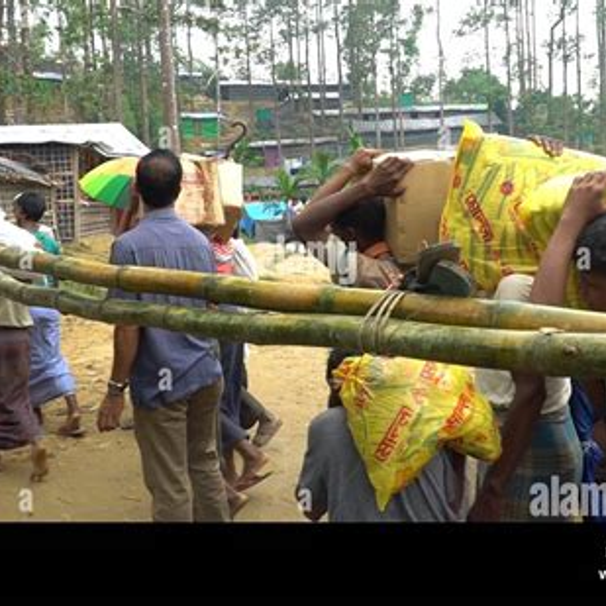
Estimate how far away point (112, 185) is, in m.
4.457
